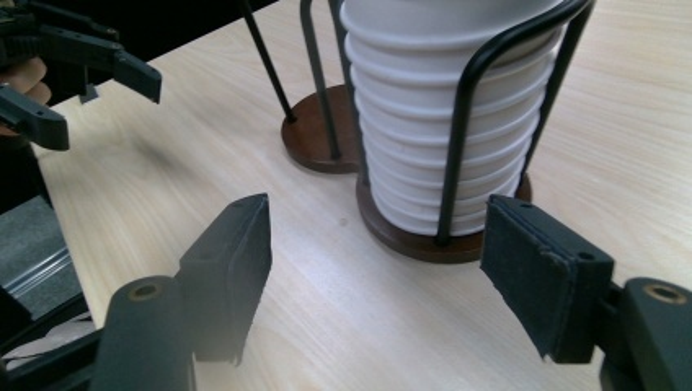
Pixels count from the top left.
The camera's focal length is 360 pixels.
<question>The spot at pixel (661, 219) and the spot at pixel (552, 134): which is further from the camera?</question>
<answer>That would be the spot at pixel (552, 134).</answer>
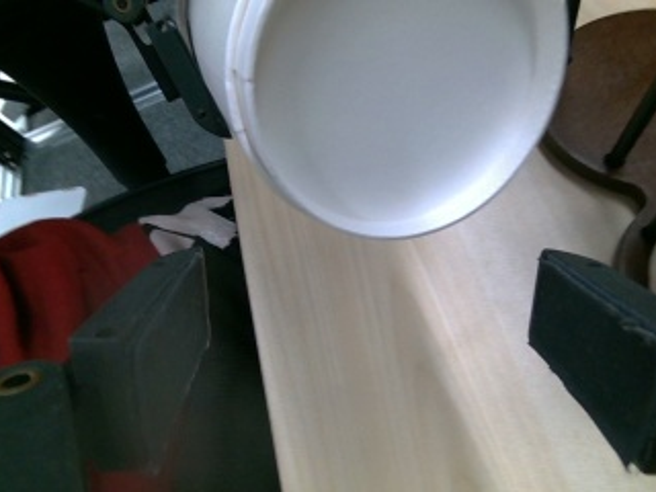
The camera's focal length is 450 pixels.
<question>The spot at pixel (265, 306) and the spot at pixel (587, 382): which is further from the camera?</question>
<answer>That would be the spot at pixel (265, 306).</answer>
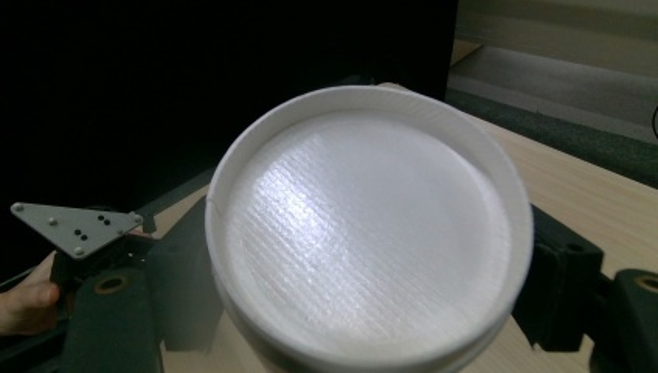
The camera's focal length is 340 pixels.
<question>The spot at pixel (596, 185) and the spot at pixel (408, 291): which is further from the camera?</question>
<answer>That would be the spot at pixel (596, 185).</answer>
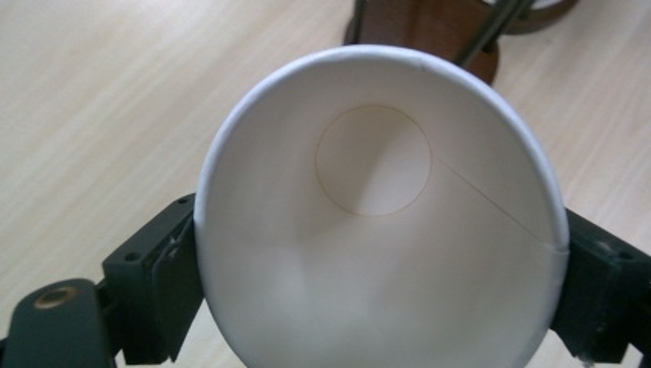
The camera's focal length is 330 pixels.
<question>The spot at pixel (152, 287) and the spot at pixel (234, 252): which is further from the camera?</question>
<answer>That would be the spot at pixel (234, 252).</answer>
